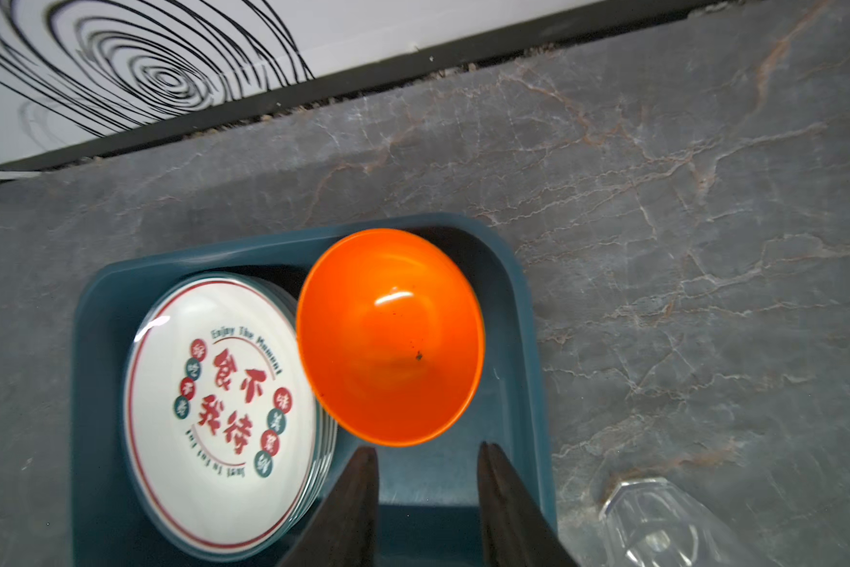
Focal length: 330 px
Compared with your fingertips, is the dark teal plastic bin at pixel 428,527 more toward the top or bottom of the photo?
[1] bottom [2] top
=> 1
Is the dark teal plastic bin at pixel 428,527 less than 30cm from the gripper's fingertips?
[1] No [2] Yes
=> 2
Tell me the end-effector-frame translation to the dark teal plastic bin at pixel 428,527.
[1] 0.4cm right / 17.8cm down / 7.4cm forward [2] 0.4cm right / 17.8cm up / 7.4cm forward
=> 1
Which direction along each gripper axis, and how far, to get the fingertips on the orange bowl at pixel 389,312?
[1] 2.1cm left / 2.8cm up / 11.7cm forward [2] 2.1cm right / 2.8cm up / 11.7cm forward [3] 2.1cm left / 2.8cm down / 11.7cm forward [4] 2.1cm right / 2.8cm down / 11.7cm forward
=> 3
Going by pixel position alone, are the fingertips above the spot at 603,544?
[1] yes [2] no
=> 1
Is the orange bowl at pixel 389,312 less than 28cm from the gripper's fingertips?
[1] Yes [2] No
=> 1
